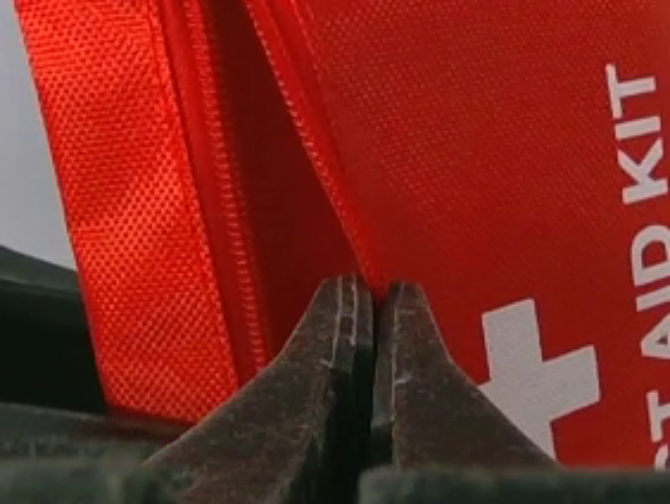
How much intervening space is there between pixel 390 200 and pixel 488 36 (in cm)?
3.3

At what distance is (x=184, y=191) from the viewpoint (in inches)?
5.44

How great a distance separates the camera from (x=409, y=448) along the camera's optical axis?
0.081 meters

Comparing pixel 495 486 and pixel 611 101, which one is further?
pixel 611 101

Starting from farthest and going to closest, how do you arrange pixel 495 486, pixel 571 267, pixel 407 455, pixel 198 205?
1. pixel 571 267
2. pixel 198 205
3. pixel 407 455
4. pixel 495 486

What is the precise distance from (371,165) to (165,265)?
0.035m

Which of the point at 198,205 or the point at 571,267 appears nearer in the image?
the point at 198,205

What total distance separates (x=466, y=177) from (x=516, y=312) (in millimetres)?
25

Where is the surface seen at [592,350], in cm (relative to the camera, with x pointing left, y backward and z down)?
(-4.6, -16.3, 1.7)

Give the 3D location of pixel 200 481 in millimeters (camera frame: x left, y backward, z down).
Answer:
(10, -75, 18)

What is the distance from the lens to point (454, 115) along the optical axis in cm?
15.0

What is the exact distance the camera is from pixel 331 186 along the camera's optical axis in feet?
0.466

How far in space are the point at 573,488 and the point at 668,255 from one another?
147 mm

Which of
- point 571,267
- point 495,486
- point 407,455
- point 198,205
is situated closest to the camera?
point 495,486

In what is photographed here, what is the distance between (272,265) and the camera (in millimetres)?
144

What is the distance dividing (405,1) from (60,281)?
0.309 feet

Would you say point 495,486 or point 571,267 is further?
point 571,267

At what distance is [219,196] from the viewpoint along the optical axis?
0.457 feet

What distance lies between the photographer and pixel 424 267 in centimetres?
14.9

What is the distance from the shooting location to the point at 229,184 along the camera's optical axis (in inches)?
5.46

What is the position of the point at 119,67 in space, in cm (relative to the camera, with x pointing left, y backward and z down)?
(3.1, -13.7, -2.7)

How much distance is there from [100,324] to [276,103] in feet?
0.145

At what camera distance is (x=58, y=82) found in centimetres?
14.1
